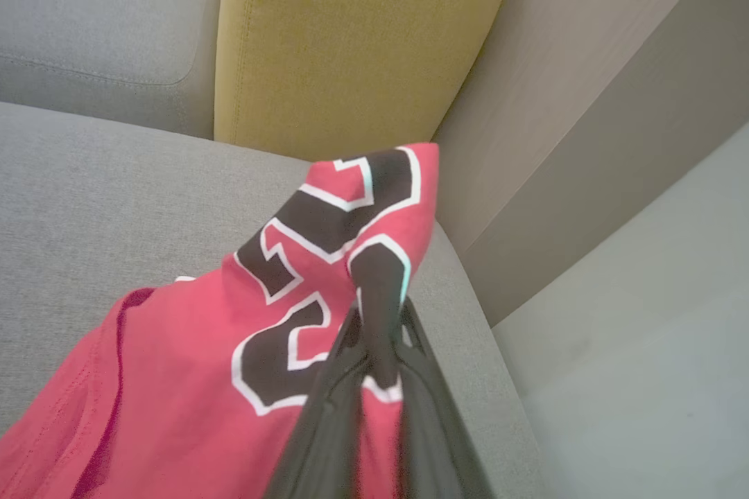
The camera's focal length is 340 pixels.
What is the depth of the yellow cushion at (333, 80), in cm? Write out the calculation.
Actual span ≈ 31.5 cm
Edge pixels: (216, 80), (462, 80)
Span in pixels = 462 − 216 = 246 px
Depth = focal length × actual span / span in pixels = 340 × 31.5 / 246 = 43.5 cm
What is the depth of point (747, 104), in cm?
35.9
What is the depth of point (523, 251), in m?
0.504
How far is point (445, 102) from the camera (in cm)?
46.7
